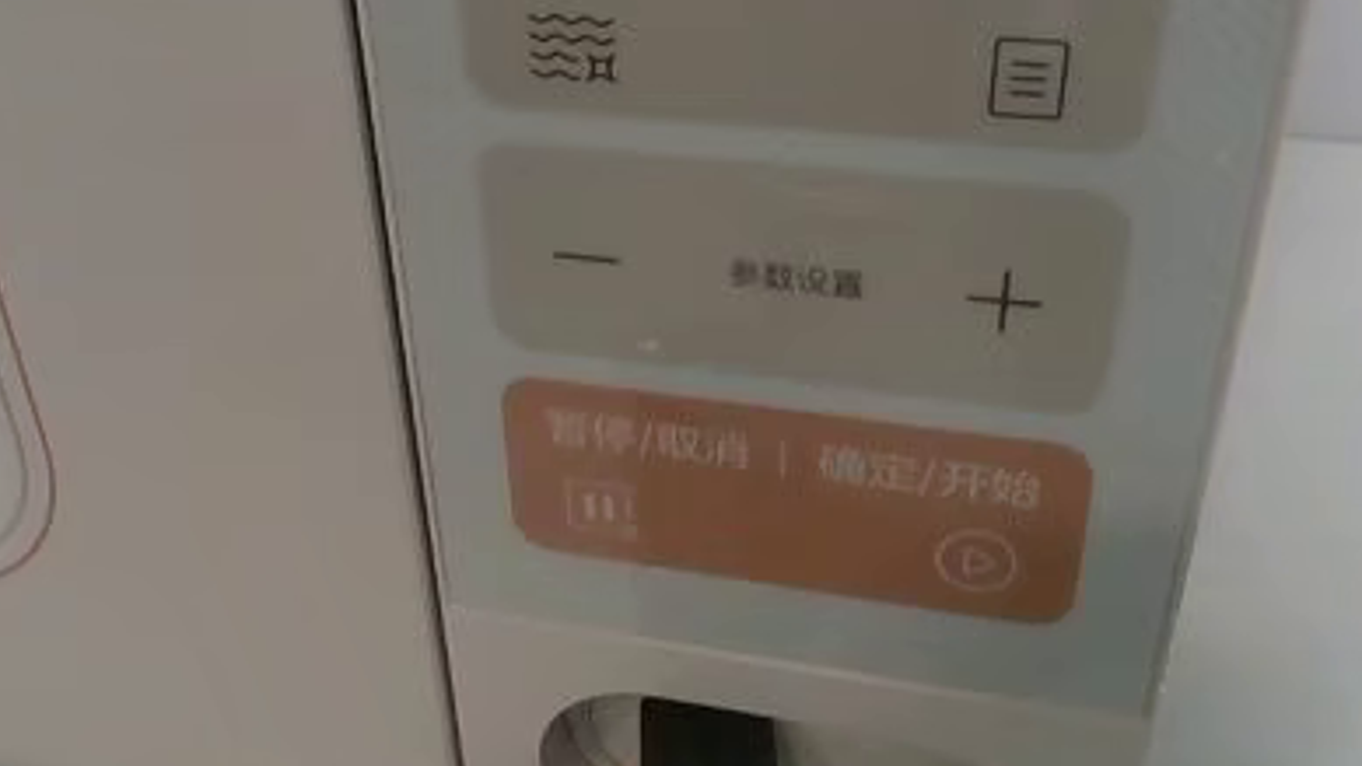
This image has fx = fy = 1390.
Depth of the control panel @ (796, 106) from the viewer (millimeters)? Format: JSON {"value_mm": 117}
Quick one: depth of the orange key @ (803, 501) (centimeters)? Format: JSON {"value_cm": 13.8}
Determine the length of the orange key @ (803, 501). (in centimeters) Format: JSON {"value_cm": 5.8}
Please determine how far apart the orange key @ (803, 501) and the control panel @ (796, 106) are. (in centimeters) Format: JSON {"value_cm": 4.3}
